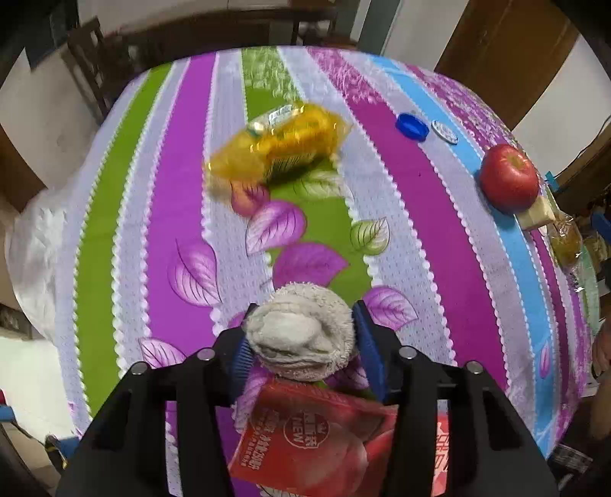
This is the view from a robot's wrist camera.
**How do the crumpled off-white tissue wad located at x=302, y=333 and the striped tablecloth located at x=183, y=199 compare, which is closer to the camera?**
It's the crumpled off-white tissue wad.

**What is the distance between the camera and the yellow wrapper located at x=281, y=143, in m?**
That's 0.14 meters.

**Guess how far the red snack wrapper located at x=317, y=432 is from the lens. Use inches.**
3 inches.

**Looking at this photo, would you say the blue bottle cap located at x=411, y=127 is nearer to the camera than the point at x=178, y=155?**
No

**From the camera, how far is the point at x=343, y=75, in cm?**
Its depth is about 26 centimeters.

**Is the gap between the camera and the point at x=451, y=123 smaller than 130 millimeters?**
No

